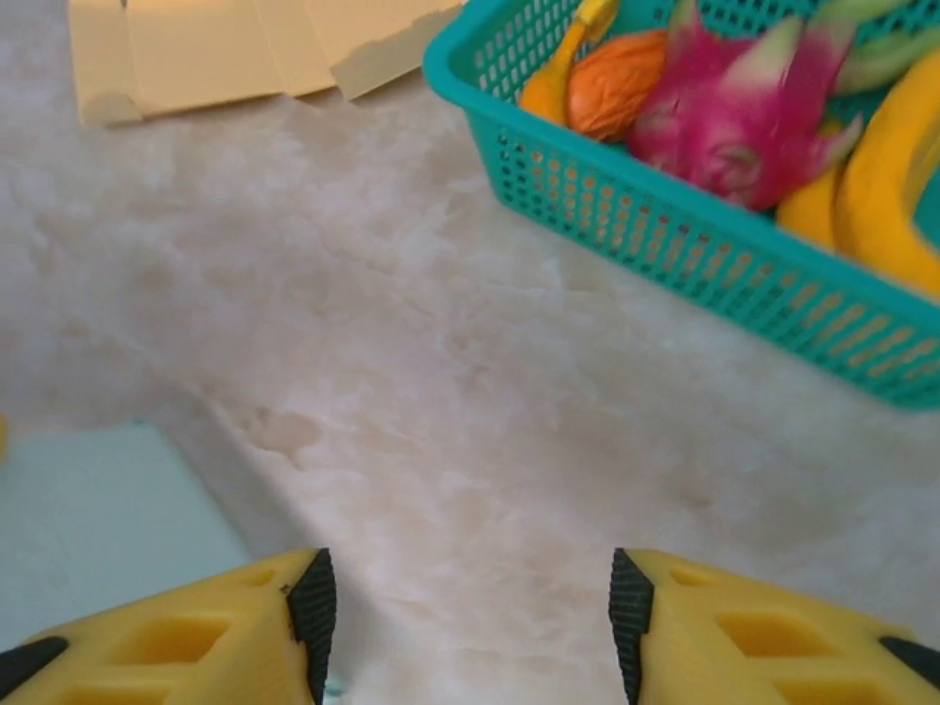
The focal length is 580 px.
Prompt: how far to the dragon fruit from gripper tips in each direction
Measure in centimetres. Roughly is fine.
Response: Right: 13 cm, up: 6 cm, forward: 25 cm.

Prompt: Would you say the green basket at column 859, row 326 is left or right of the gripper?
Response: Right.

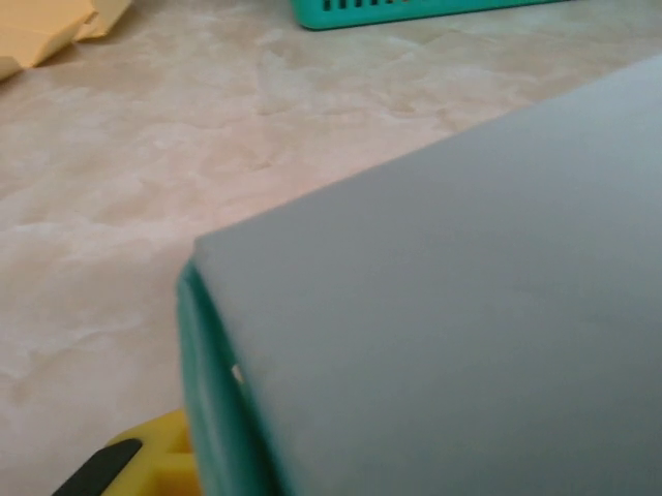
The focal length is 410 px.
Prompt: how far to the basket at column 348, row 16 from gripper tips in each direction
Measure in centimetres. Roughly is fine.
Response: Right: 1 cm, up: 10 cm, forward: 25 cm.

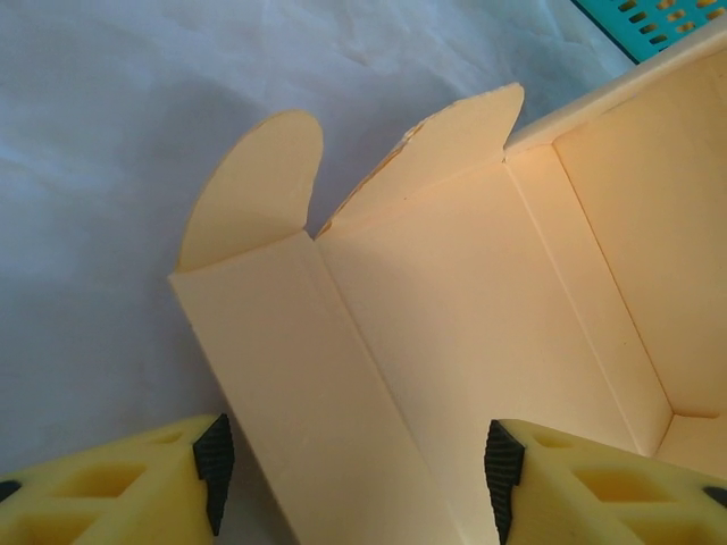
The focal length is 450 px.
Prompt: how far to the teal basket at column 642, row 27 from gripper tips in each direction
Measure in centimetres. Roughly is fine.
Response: Right: 16 cm, up: 9 cm, forward: 22 cm.

